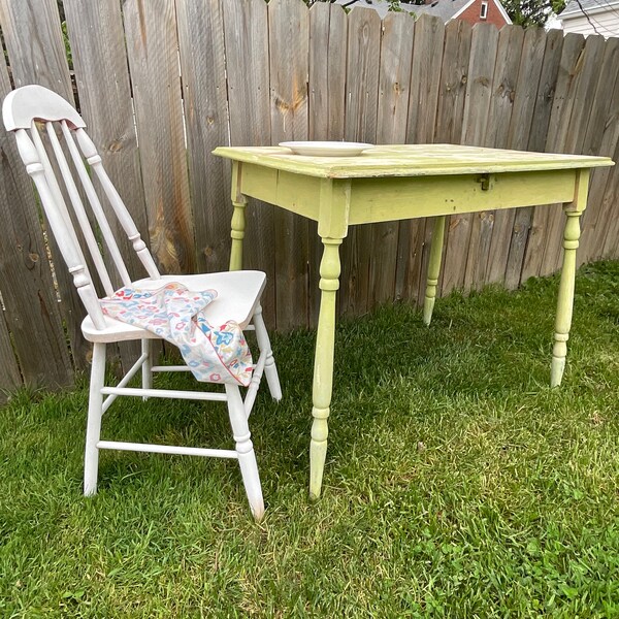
the depth at the table top? Roughly is fine.
171cm
What distance is the turned table leg at x=324, y=363 from the camera at? Roughly is fine.
164cm
quick check: the floral fabric cloth at x=187, y=329 or the point at x=350, y=72 closer to cam?
the floral fabric cloth at x=187, y=329
Along the viewing direction, how far away is the point at x=375, y=213? Roughly is fine.
162cm
